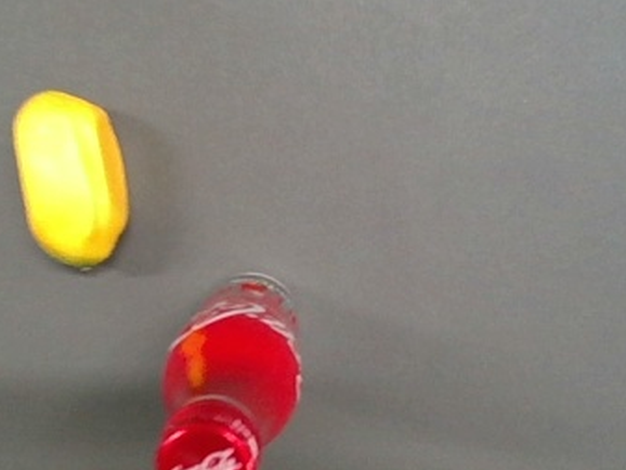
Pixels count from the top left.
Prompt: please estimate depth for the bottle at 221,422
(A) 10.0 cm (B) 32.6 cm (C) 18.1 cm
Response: C

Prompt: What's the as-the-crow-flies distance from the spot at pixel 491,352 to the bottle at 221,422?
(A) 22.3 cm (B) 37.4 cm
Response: A

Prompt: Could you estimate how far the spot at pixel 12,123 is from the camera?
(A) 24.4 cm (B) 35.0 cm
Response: B

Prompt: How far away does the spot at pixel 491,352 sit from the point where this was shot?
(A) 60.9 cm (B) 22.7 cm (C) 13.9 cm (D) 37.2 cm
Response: D

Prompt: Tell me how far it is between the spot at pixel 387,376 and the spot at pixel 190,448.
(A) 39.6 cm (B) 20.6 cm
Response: B

